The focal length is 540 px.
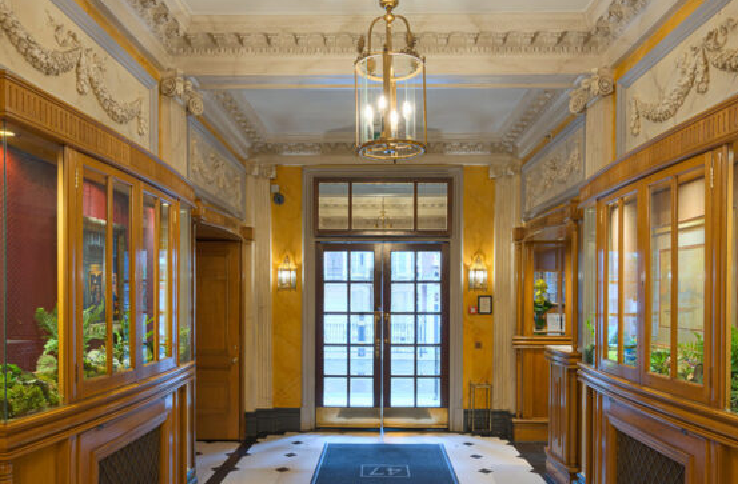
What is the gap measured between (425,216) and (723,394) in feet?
17.1

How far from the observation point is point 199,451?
6.15 metres

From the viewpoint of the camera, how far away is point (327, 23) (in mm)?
4554

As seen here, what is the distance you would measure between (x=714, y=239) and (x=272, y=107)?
4827 mm

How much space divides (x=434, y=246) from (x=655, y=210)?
4.40 meters

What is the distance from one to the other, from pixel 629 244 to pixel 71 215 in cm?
305

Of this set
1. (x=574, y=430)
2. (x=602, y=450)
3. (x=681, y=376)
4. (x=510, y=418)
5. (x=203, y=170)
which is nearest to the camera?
(x=681, y=376)

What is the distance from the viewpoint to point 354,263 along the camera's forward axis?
743 centimetres

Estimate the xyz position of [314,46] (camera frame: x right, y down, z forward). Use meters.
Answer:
(-0.45, -1.57, 4.65)

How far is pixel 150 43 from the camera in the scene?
14.1ft

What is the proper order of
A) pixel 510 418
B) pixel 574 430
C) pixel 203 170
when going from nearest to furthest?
pixel 574 430, pixel 203 170, pixel 510 418

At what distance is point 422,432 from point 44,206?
568cm

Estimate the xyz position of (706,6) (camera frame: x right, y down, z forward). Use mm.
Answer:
(1875, -1286, 3193)

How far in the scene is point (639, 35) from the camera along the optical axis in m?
3.95

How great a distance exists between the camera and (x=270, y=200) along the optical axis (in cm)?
740

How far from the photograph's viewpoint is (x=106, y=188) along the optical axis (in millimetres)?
2878

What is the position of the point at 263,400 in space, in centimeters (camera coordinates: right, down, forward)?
(-141, 214, 703)

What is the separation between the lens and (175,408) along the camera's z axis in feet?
12.3

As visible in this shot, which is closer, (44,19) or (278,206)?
(44,19)

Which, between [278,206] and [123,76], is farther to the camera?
[278,206]

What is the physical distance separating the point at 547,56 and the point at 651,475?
3.27 meters

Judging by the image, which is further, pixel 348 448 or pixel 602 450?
pixel 348 448

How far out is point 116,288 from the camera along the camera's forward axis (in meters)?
2.90
